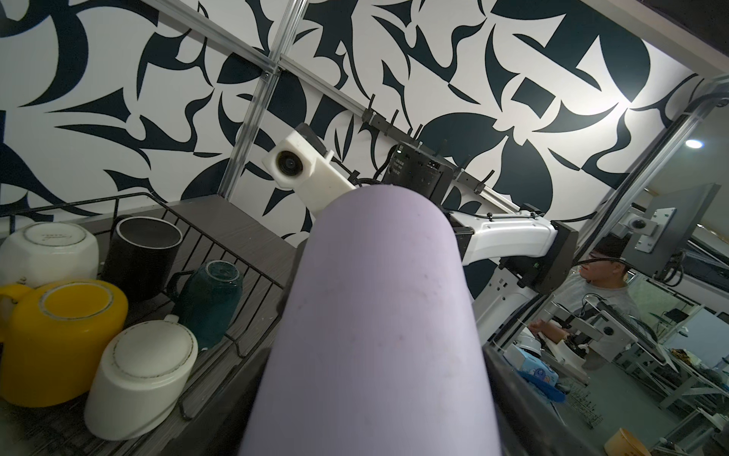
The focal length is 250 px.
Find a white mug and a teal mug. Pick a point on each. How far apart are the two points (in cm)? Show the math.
White mug: at (148, 358), depth ≈ 27.1 cm
Teal mug: at (206, 301), depth ≈ 35.9 cm
Gap across the image ≈ 3.0 cm
Depth gap = 35.9 − 27.1 = 8.8 cm
Total distance = √(gap across the image² + depth gap²) = √(3.0² + 8.8²) = 9.3 cm
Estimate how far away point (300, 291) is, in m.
0.082
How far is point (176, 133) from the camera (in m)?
0.620
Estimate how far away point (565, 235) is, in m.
0.388
